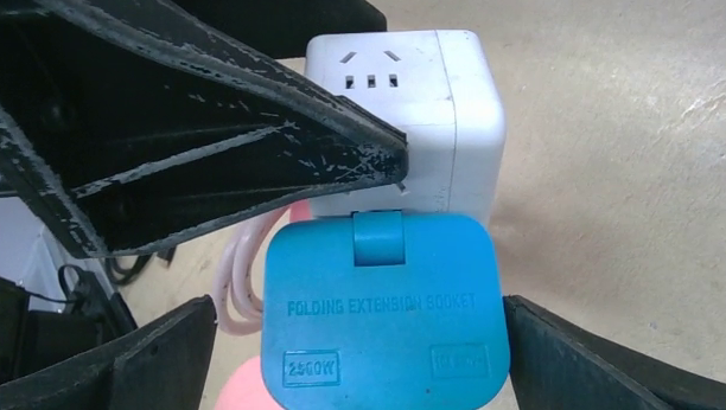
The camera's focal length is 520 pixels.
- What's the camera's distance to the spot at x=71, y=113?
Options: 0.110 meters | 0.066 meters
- 0.110 meters
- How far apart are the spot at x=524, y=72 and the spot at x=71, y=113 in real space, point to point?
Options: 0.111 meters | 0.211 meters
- 0.211 meters
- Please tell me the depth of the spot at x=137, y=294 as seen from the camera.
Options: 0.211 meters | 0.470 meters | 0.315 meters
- 0.470 meters
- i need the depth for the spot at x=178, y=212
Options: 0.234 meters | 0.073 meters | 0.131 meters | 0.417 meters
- 0.131 meters
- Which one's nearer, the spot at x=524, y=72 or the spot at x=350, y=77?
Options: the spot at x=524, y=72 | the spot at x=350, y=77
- the spot at x=350, y=77
